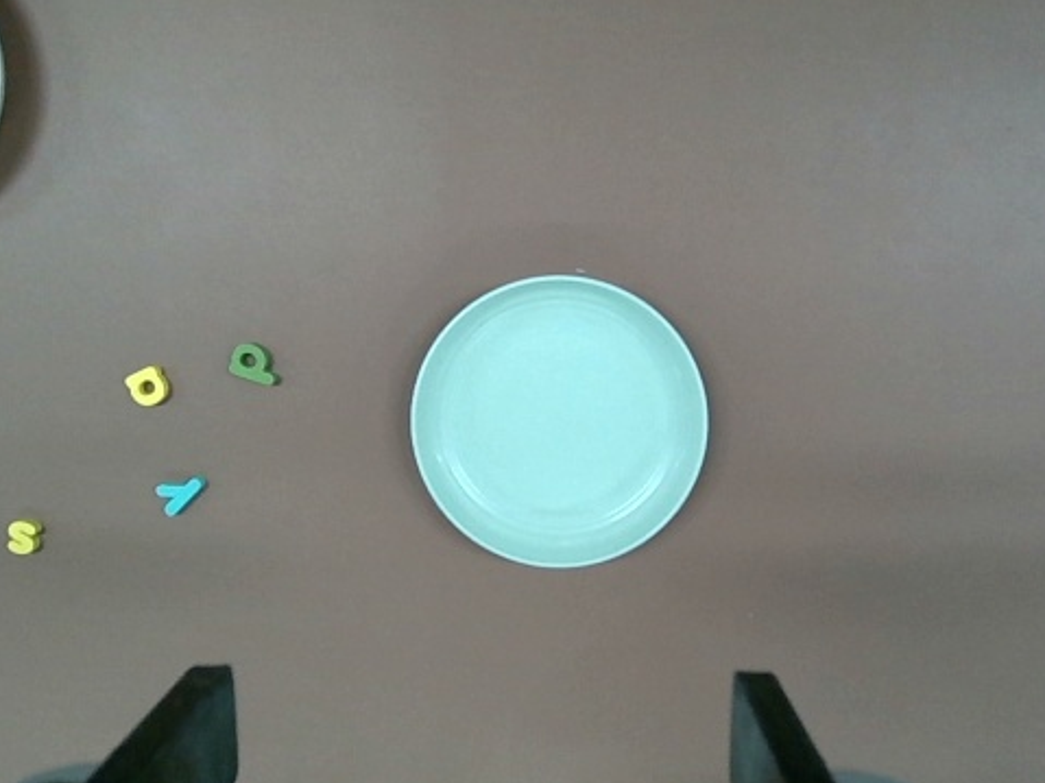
what is distance of the green plate to the camera
Answer:
roughly 58.4 centimetres
how wide would u say the green plate is
Answer:
roughly 19.8 centimetres
